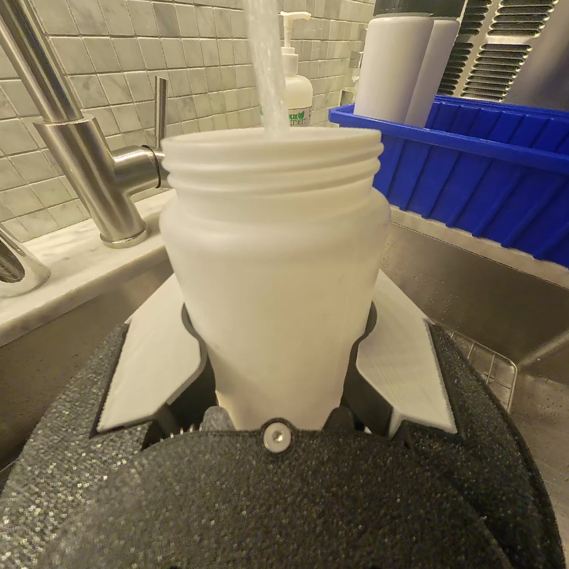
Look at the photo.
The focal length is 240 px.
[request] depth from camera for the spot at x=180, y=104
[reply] 33.2 centimeters
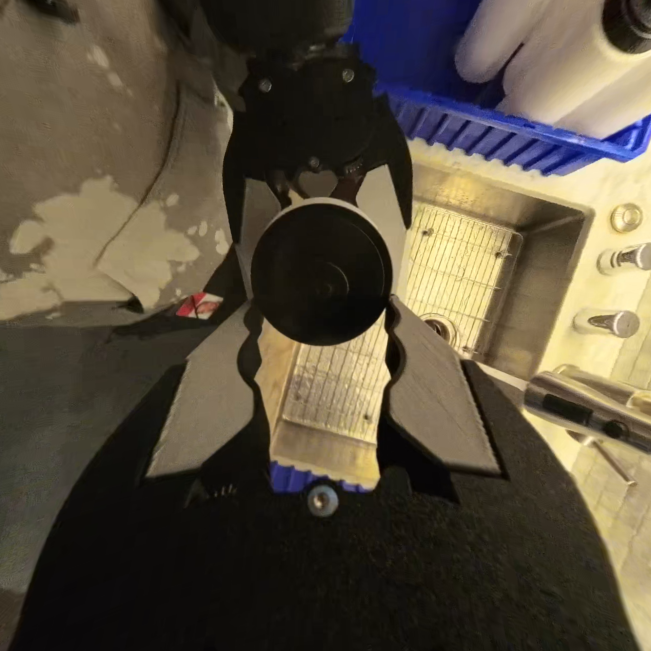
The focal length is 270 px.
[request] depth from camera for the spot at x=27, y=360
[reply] 134.3 centimeters
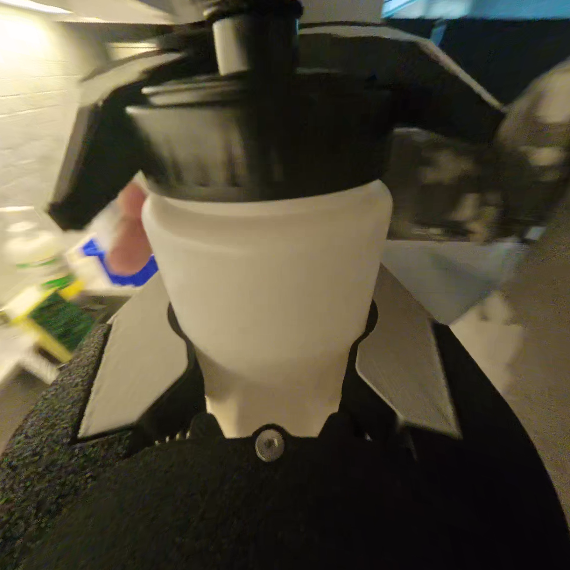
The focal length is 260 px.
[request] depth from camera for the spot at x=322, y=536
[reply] 4.2 centimeters
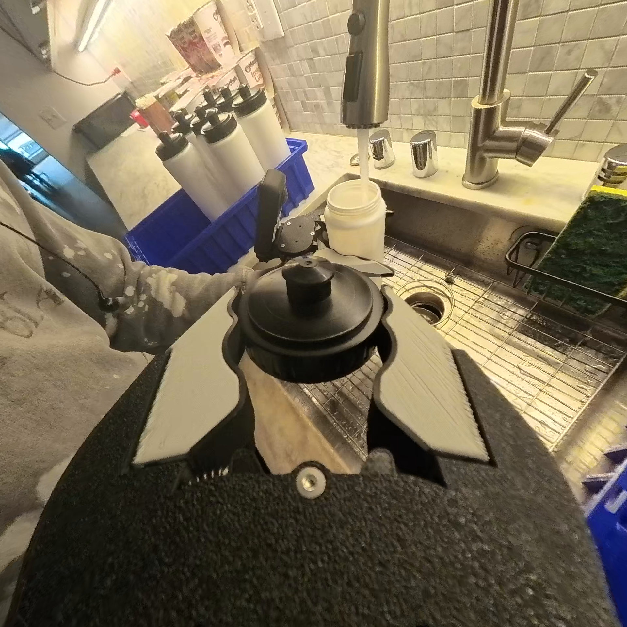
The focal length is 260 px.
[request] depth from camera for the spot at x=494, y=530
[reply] 4.6 centimeters
